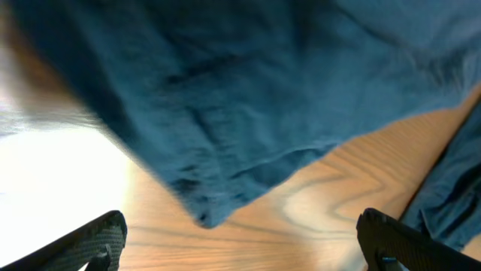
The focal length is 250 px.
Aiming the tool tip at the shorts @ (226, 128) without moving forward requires 0.9 cm left and 0.9 cm up.
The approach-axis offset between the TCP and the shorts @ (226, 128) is 6.9 cm.
